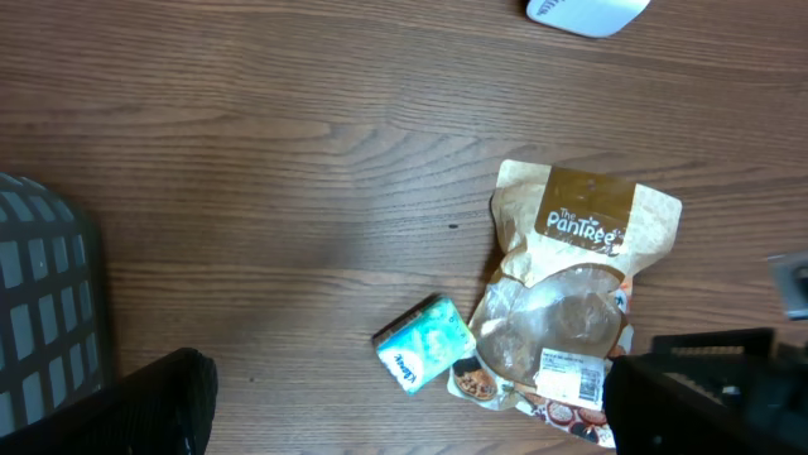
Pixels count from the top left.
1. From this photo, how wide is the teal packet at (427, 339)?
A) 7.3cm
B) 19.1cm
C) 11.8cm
A) 7.3cm
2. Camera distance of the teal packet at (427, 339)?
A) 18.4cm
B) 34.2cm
B) 34.2cm
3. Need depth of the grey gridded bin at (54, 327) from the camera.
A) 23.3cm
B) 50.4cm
A) 23.3cm
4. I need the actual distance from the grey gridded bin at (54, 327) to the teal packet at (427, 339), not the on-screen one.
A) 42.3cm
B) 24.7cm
B) 24.7cm
